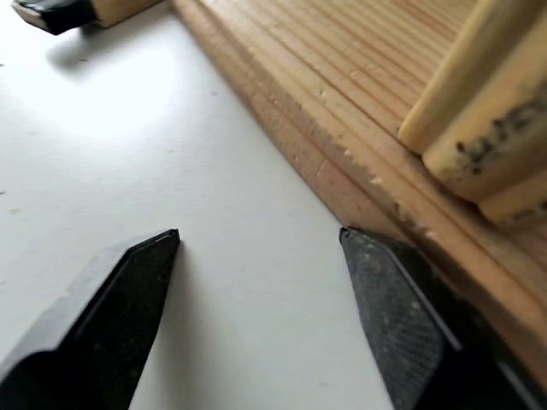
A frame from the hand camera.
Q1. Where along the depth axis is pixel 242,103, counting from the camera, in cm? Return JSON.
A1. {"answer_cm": 13.0}

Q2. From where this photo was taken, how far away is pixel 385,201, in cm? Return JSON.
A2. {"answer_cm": 7.9}

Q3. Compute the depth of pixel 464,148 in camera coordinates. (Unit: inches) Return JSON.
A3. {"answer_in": 2.6}

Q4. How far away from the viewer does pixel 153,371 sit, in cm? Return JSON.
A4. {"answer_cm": 7.9}

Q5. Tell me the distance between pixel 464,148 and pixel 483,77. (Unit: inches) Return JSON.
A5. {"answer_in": 0.6}

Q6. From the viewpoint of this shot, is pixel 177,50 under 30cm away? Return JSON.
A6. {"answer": true}

